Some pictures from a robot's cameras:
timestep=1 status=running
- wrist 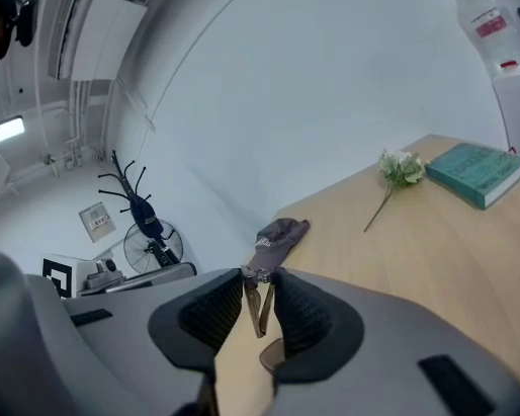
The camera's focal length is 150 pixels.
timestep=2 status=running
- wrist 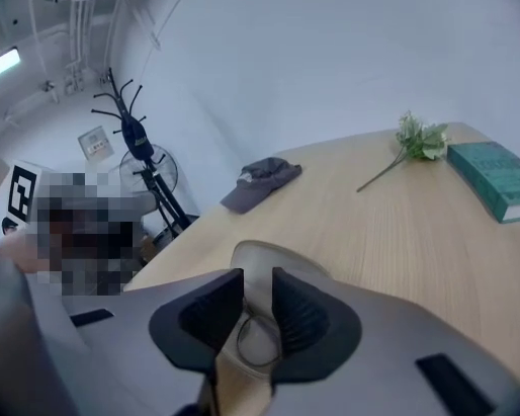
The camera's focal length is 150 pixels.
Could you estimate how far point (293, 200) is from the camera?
About 40.8 centimeters.
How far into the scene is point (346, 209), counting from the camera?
About 29.8 centimeters.
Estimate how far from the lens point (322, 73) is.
About 56.4 centimeters.
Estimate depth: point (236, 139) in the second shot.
About 110.2 centimeters.
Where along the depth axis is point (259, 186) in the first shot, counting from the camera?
About 111.1 centimeters.
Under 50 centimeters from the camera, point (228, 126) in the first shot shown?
No.
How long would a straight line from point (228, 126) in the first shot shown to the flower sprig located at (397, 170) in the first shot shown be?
About 104.1 centimeters.
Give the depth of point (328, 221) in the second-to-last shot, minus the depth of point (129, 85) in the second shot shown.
-94.3 centimeters.
